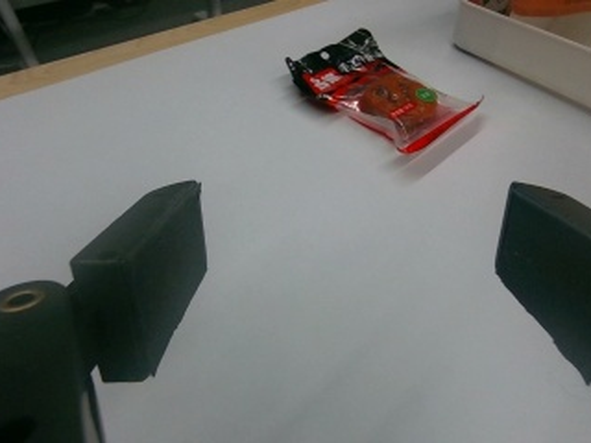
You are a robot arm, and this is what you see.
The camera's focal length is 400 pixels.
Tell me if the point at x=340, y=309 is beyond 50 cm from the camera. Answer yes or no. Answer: No
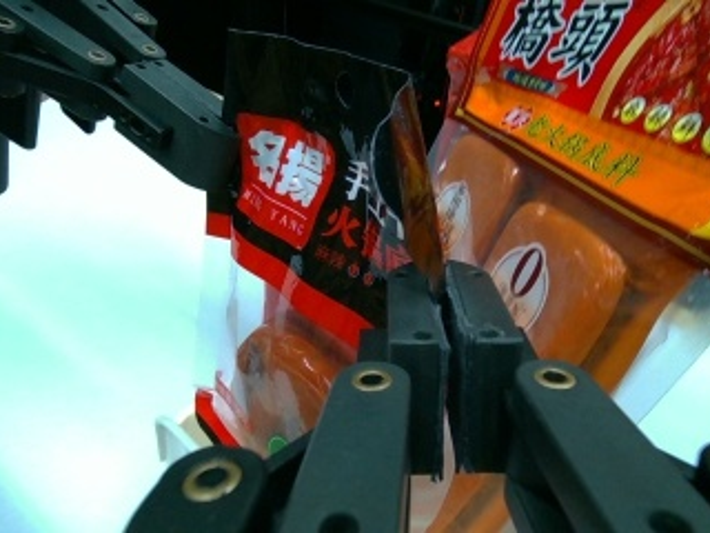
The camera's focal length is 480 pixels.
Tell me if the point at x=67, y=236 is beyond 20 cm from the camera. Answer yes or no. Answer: Yes
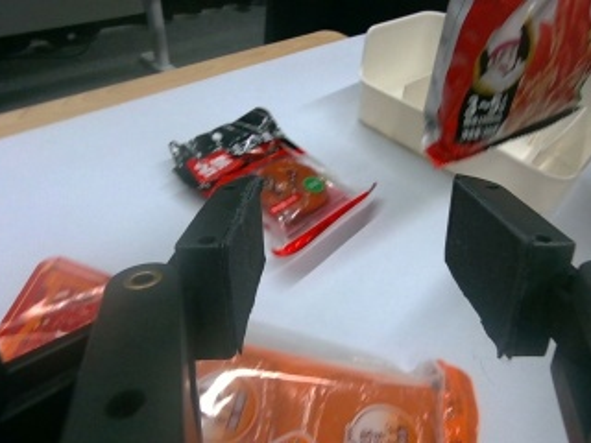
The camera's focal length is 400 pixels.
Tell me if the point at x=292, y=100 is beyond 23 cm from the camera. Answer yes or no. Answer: Yes
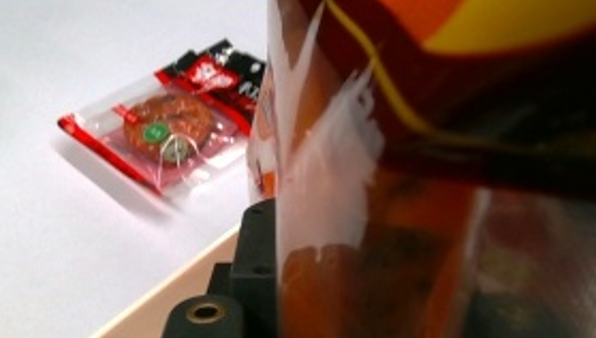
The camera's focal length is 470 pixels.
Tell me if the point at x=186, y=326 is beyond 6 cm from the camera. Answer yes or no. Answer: Yes
